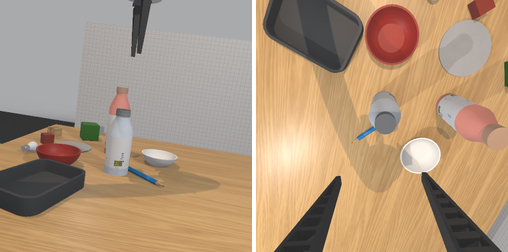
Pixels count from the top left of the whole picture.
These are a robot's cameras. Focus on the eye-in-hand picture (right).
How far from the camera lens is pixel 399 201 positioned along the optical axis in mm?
455

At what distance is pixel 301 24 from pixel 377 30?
13.7cm

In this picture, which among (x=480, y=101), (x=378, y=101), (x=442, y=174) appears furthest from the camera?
(x=442, y=174)

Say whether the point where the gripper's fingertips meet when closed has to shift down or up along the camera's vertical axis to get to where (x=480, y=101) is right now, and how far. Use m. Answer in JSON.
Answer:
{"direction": "up", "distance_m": 0.093}

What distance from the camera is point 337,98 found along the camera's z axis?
14.38 inches

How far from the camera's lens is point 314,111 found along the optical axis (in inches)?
14.73

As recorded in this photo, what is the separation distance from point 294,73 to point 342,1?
0.518ft

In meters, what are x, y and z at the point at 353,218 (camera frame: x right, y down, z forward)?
(-0.076, 0.250, 0.475)

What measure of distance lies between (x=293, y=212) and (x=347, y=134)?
27.1cm

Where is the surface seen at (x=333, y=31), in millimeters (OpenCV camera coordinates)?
(-88, -170, 322)

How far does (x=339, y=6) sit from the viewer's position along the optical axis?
288 millimetres

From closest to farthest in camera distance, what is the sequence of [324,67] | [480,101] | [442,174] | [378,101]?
[378,101]
[324,67]
[480,101]
[442,174]

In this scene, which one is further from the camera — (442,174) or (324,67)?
(442,174)

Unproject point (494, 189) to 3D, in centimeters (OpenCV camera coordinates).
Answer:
(28.7, 16.2, 44.4)

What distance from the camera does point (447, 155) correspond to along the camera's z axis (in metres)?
0.411

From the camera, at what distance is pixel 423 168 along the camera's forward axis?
1.318 feet

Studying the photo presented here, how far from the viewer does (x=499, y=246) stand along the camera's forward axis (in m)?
0.732

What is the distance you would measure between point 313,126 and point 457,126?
0.952 feet

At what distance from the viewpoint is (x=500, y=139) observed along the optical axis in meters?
0.208

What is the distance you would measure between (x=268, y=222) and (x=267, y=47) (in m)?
0.438

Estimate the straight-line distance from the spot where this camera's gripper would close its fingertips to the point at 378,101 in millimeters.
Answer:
152

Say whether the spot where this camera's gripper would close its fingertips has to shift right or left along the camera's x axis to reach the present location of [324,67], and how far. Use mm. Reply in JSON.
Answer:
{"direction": "left", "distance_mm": 103}

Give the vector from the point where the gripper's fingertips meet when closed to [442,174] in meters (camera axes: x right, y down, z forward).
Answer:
(0.149, 0.078, 0.286)

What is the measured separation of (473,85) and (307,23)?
1.110 ft

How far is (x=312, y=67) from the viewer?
345mm

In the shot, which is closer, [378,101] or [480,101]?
[378,101]
